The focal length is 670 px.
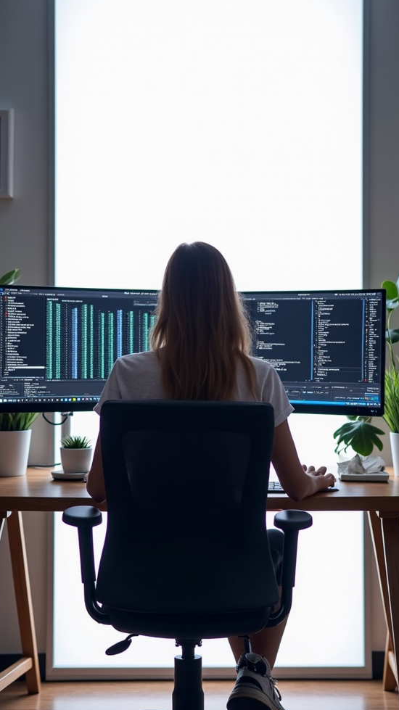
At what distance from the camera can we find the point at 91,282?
2622mm

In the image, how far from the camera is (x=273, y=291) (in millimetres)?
2269

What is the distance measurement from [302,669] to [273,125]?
2080 mm

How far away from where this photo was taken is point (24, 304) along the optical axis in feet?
7.22

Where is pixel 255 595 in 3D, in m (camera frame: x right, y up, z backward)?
(0.12, -0.51, -1.44)

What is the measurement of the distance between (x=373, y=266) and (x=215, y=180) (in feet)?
2.29

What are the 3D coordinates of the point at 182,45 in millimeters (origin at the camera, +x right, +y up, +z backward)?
(-66, 1203, -2615)

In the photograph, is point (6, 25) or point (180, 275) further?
point (6, 25)

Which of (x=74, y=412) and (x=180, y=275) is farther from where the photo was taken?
(x=74, y=412)

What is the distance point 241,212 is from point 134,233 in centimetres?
43

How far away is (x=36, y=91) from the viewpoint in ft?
8.51

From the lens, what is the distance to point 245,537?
1433 mm

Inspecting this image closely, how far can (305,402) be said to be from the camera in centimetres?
225

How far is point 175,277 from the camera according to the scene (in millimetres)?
1632

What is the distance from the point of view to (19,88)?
8.50ft

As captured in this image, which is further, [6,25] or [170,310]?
[6,25]

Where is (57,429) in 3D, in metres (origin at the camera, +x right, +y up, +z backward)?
(-0.55, -0.29, -2.60)

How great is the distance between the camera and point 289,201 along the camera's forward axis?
264cm

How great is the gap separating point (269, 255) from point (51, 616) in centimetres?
161

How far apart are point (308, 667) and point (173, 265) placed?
5.66ft

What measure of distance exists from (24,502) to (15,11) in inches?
74.0
